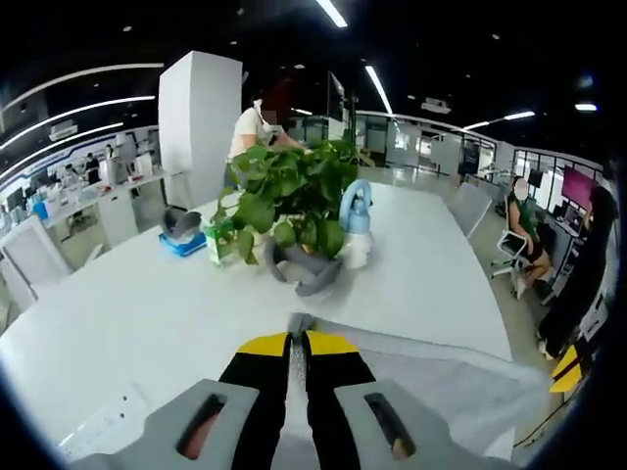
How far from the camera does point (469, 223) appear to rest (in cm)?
71.7

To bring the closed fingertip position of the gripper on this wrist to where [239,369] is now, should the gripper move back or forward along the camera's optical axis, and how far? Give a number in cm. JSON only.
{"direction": "back", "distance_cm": 5.6}

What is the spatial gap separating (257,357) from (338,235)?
0.331 meters

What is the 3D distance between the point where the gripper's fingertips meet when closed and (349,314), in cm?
27.2

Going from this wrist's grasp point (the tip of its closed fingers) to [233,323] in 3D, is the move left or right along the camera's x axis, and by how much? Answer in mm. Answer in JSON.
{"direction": "left", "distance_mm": 125}

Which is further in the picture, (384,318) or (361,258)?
(361,258)

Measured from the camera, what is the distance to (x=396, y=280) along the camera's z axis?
45.2 centimetres

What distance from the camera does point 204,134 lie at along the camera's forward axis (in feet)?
8.341

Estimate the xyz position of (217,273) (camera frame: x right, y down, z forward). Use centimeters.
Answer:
(-21.0, 8.6, 46.6)

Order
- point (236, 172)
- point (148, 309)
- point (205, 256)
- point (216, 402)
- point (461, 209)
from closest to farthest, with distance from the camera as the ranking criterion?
point (216, 402)
point (148, 309)
point (236, 172)
point (205, 256)
point (461, 209)

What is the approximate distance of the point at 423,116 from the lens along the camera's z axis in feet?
14.946

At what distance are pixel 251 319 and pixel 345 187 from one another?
1.048ft

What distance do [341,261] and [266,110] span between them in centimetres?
113.0

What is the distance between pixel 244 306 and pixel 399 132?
21.670ft

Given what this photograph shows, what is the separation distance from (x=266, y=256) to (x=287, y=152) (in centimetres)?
21.9

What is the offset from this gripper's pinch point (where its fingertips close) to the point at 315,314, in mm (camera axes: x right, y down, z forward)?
(24, 91, 241)

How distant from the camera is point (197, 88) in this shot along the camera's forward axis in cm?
214.2

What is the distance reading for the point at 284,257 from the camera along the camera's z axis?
479mm

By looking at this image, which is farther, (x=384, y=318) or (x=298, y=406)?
(x=384, y=318)

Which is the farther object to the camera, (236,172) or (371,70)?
(371,70)

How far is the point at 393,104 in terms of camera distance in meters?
4.766

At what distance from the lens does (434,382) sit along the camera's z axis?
20.4cm

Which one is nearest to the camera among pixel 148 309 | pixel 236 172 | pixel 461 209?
pixel 148 309

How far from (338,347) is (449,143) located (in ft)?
22.628

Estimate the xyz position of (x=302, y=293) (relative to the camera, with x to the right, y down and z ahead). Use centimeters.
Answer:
(-0.4, 10.5, 38.6)

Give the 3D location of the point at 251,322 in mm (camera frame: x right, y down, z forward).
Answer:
(-95, 152, 342)

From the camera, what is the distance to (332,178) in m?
0.394
